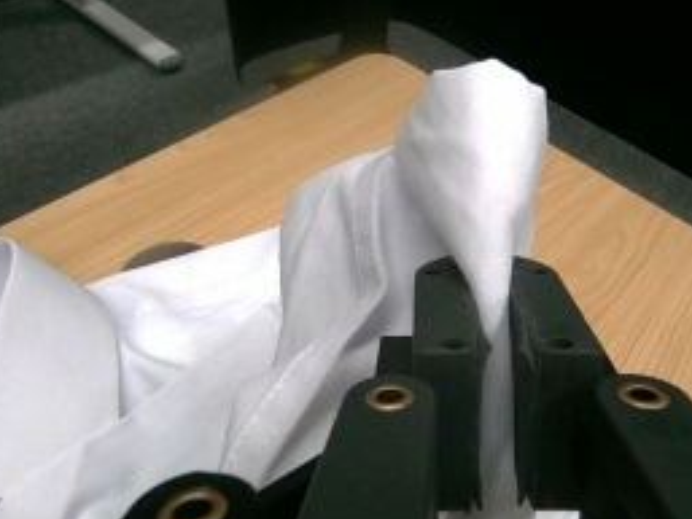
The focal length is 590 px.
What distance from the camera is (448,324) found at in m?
0.084

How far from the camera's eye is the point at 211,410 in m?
0.235

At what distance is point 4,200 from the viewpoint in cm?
118.9

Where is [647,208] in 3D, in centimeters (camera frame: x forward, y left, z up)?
(35.5, -19.4, 3.3)

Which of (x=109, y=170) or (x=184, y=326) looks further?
(x=109, y=170)

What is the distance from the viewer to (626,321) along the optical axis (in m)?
0.296

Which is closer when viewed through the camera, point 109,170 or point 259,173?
point 259,173

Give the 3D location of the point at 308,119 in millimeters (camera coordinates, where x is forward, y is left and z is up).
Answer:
(395, 23, 92)

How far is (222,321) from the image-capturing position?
0.279 metres

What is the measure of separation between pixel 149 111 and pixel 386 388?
1440 mm

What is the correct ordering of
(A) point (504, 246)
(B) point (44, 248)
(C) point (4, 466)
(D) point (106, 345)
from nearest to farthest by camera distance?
(A) point (504, 246)
(C) point (4, 466)
(D) point (106, 345)
(B) point (44, 248)

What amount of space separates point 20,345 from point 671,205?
4.422ft

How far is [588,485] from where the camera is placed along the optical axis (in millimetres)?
73

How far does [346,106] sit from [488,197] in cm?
31.8

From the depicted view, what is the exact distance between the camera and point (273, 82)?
4.808ft

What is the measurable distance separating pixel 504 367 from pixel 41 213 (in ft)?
0.986

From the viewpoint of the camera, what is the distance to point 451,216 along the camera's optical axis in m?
0.108

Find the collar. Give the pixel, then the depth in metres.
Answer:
(14,342), 0.221 metres
